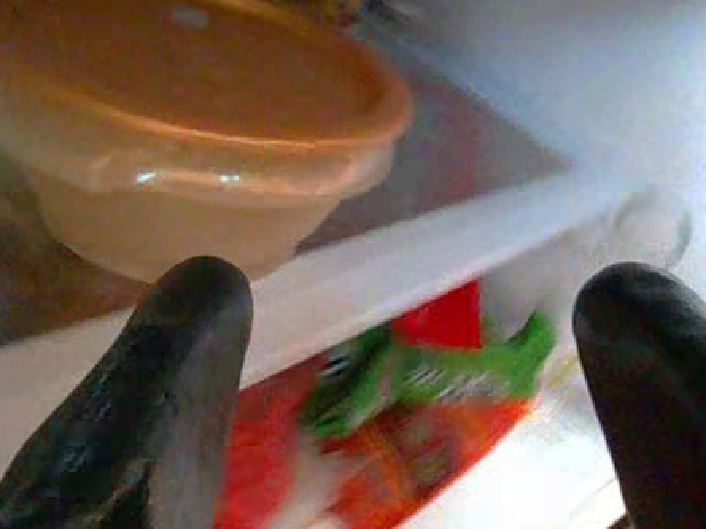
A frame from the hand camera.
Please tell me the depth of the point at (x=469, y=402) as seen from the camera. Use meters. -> 0.40 m
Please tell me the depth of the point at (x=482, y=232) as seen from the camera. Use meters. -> 0.28 m
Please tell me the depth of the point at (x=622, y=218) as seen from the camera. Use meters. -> 0.40 m
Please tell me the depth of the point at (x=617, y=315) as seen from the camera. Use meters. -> 0.09 m
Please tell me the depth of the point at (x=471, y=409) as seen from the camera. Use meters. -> 0.41 m
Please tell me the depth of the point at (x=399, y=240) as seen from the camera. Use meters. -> 0.26 m
